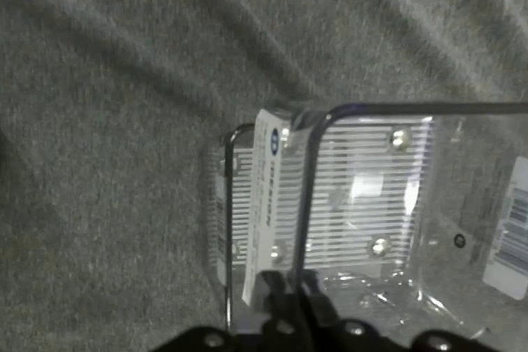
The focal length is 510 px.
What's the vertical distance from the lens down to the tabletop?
289 millimetres
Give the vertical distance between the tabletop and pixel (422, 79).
0 millimetres
